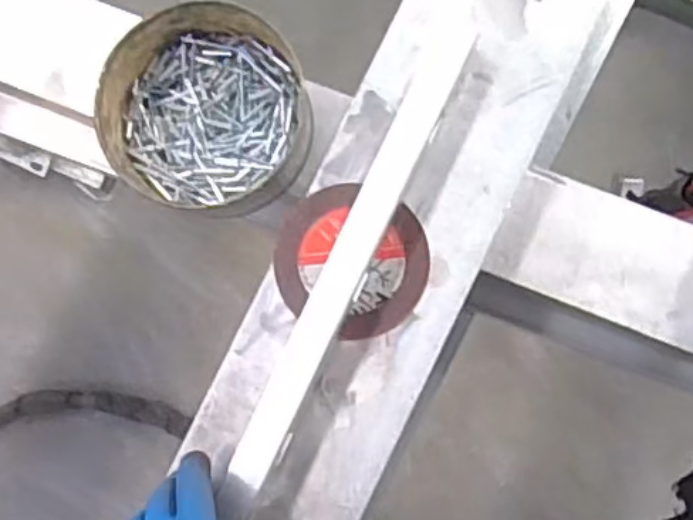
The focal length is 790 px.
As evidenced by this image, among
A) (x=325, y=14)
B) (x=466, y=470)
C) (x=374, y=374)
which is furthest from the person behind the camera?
(x=325, y=14)

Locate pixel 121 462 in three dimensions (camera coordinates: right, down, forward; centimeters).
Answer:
(-37.4, 33.6, 132.2)

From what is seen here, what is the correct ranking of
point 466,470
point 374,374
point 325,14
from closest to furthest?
point 374,374, point 466,470, point 325,14

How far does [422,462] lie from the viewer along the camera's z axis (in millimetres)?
1268

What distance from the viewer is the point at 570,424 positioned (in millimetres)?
1270

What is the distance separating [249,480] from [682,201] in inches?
19.11

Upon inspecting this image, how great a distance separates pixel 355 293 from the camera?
630 millimetres

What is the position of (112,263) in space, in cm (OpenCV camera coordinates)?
(-40.2, 0.6, 136.8)

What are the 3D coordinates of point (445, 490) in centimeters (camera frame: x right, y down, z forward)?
(15.7, 36.8, 126.6)

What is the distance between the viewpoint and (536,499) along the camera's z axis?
1270 mm

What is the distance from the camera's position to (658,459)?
1.22 meters

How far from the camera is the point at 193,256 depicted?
1.37m

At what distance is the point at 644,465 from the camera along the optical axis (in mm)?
1230

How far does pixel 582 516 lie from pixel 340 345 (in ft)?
2.65

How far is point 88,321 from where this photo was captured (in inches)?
53.17

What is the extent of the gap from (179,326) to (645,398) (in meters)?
0.76

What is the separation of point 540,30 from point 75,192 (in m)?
0.94

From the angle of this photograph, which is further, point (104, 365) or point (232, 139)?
point (104, 365)

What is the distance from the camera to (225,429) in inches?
24.46

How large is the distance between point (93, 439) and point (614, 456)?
2.763 feet

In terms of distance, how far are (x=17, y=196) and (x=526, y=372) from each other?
2.967ft

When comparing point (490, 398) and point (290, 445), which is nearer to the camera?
point (290, 445)
